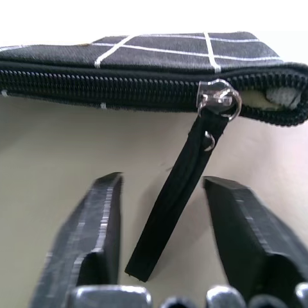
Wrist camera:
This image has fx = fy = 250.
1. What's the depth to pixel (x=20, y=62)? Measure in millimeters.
Measured from the camera, pixel (x=20, y=62) is 95mm away.
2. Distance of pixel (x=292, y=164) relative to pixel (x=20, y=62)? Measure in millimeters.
Measured point to point, pixel (x=20, y=62) and pixel (x=292, y=164) are 125mm apart.
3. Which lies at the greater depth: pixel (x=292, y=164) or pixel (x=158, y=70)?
Of the pair pixel (x=292, y=164) and pixel (x=158, y=70), the one farther out is pixel (x=292, y=164).
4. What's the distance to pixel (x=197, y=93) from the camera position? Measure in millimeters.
The camera's distance to pixel (x=197, y=93) comes out to 84mm.
